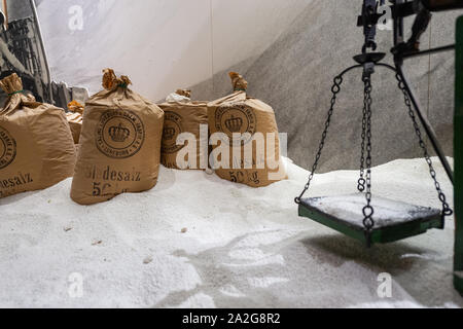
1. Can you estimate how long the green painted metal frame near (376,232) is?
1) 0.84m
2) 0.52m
2) 0.52m
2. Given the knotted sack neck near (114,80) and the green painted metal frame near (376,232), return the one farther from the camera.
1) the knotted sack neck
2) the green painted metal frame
1) the knotted sack neck
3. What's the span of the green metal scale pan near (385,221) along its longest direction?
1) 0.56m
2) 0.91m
1) 0.56m
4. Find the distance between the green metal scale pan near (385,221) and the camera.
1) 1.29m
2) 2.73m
1) 1.29m
